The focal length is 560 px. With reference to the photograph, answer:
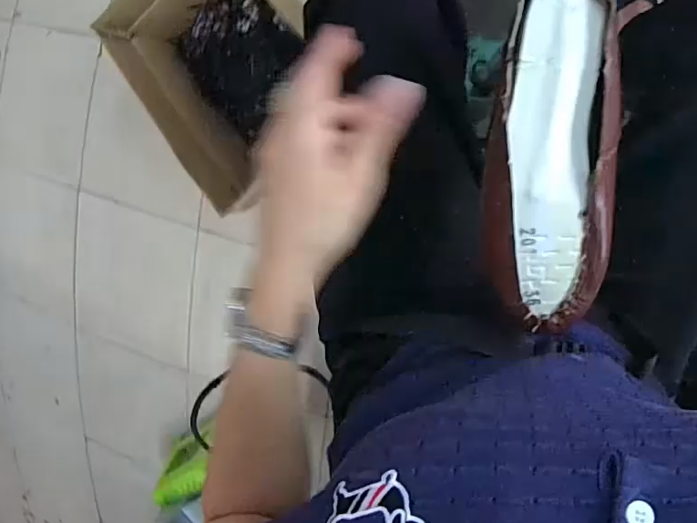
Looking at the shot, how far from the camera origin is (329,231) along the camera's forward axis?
310 mm

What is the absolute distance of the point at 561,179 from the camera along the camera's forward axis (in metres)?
0.31

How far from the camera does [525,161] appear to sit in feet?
1.03

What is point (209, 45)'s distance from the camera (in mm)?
1160

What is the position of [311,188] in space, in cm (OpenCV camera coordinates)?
(-2.1, -4.0, 30.9)

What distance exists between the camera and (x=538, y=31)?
0.30m

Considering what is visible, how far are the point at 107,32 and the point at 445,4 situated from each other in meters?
0.69

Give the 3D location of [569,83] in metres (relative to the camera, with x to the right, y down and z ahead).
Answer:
(0.127, -0.105, 0.299)

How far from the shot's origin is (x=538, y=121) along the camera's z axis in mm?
308

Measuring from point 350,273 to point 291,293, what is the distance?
0.671ft

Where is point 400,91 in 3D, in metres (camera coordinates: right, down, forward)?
(0.026, -0.091, 0.291)

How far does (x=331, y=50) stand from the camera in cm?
32.0

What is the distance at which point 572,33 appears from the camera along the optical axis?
0.955ft

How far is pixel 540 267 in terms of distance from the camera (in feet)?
1.10
